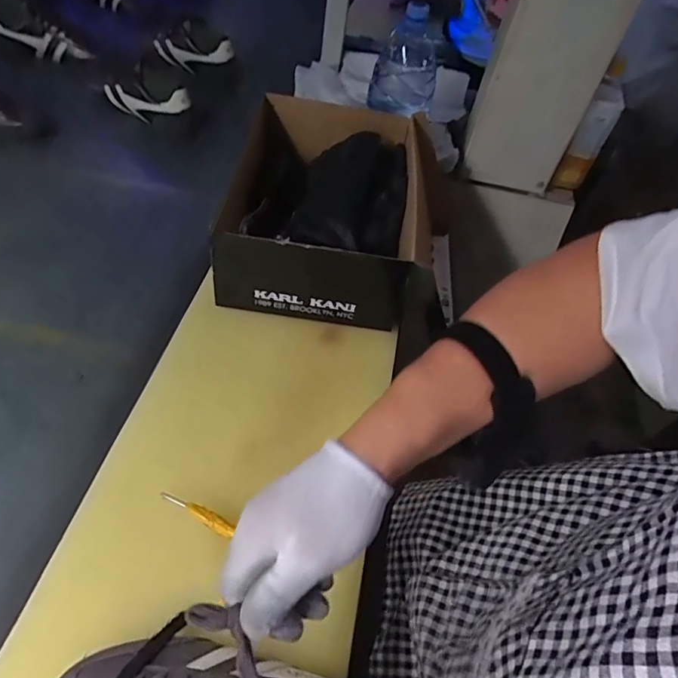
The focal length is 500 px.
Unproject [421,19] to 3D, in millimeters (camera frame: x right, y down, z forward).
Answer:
(122, -477, 762)

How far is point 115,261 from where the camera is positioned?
76.8 centimetres

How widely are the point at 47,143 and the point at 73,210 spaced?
0.696 ft

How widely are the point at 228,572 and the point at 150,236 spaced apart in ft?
2.10

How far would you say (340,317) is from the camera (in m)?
0.63

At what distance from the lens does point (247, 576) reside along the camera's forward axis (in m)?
0.29

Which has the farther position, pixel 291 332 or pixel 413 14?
pixel 413 14

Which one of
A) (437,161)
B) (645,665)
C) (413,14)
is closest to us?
(645,665)

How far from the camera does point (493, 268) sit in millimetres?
1089

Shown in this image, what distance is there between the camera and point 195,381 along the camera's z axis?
2.013 feet

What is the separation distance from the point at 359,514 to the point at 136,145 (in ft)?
3.53

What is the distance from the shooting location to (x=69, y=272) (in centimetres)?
74.7

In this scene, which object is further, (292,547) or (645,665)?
(292,547)

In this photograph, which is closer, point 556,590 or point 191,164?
point 556,590

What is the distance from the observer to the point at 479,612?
0.35 meters

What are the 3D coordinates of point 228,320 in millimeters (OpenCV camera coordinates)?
(-139, -23, 628)

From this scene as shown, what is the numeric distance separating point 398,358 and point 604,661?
0.46 meters

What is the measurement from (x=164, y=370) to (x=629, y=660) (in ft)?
1.71

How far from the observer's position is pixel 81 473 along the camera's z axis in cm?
53.2

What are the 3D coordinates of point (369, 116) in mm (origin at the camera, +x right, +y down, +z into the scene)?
(45, -337, 768)

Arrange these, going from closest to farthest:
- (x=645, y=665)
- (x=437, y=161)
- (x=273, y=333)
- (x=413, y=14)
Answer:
(x=645, y=665), (x=273, y=333), (x=413, y=14), (x=437, y=161)

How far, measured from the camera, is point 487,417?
341 mm

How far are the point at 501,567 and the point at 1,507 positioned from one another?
48.2 cm
